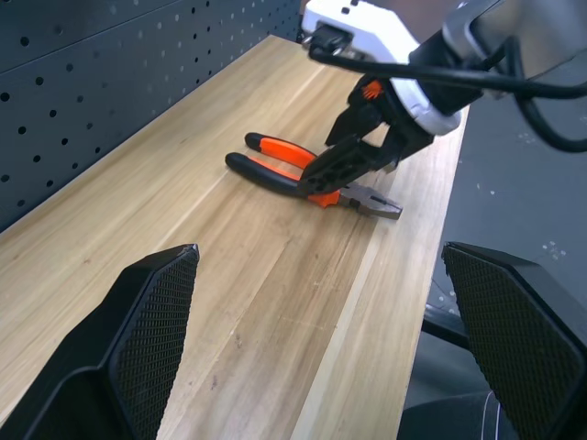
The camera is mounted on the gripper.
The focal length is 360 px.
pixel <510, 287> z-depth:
7.3 cm
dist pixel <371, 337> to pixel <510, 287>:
18.1 cm
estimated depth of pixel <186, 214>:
28.1 cm
